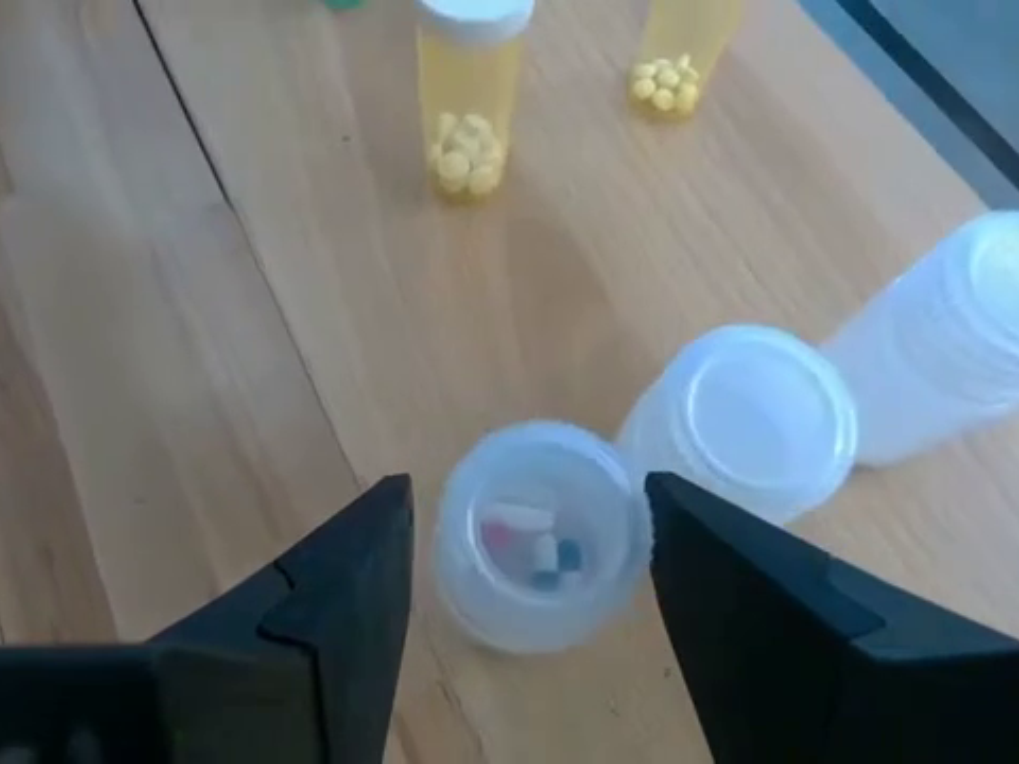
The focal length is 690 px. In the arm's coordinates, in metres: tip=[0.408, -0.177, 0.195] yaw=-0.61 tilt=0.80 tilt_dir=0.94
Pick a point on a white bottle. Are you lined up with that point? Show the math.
White bottle: at (1000, 317)
Going straight down, the gripper lands at: (540, 500)
Offset right in the image ≈ 0.080 m
Offset up in the image ≈ 0.030 m
Image right, in the arm's axes = (cos(yaw), sin(yaw)) = (cos(-0.61), sin(-0.61)) = (0.820, -0.573)
Image up, in the arm's axes = (-sin(yaw), cos(yaw)) = (0.573, 0.820)
Move = offset right * image right + offset up * image up = 0.080 * (0.820, -0.573) + 0.030 * (0.573, 0.820) = (0.083, -0.021) m
Target = tip + move = (0.408, -0.177) + (0.083, -0.021) = (0.491, -0.198) m
Length of the move = sqrt(0.083^2 + (-0.021)^2) = 0.086 m
Lined up (within 0.02 m)? 0.086 >= 0.02, so no
